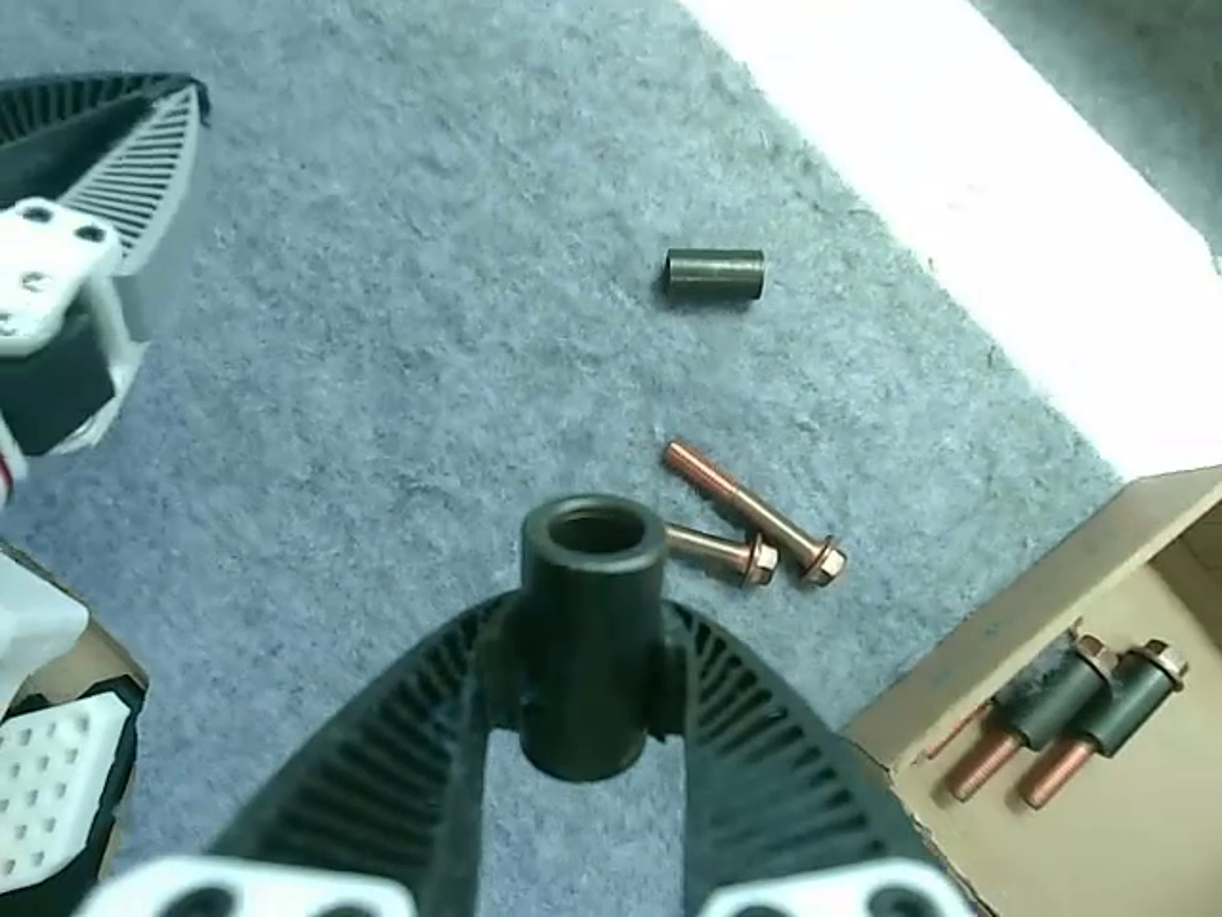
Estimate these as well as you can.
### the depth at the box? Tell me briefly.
Estimated at 10.6 inches.

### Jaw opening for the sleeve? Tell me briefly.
I'd say 0.8 inches.

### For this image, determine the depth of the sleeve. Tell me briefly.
Approximately 3.9 inches.

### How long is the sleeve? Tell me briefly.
That's around 1.5 inches.

